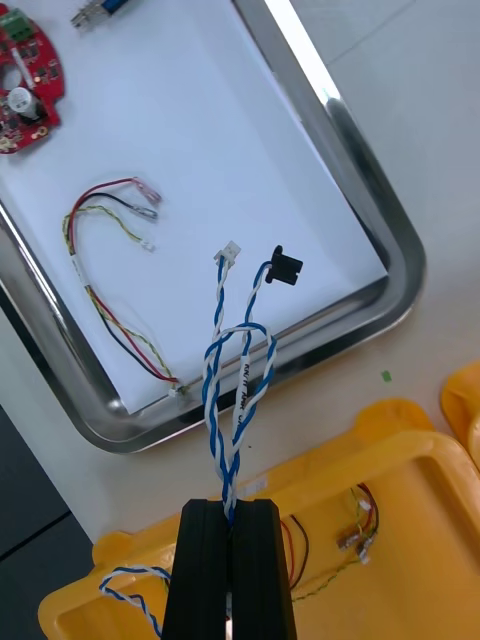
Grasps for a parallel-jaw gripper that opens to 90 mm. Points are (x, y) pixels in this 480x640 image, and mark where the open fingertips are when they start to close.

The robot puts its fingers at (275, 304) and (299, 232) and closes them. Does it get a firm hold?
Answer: Yes

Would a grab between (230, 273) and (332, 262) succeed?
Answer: No

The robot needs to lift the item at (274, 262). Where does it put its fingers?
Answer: [[275, 298], [289, 235]]

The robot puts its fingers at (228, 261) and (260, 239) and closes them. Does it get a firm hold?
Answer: No

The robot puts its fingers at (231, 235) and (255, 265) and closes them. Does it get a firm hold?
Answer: Yes

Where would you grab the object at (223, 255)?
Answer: [[206, 270], [248, 287]]

